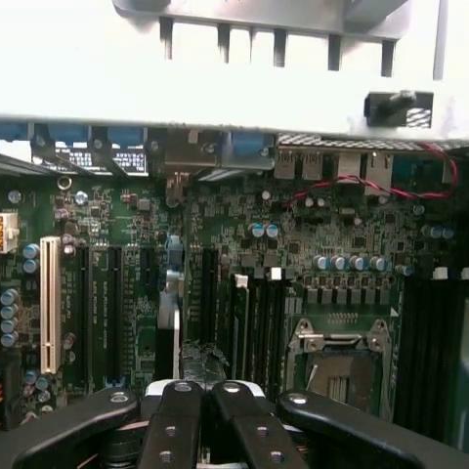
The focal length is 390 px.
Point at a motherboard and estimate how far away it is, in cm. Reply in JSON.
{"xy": [281, 268], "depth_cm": 25.8}
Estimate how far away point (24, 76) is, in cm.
9.7
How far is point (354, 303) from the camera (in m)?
0.264
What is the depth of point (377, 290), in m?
0.266
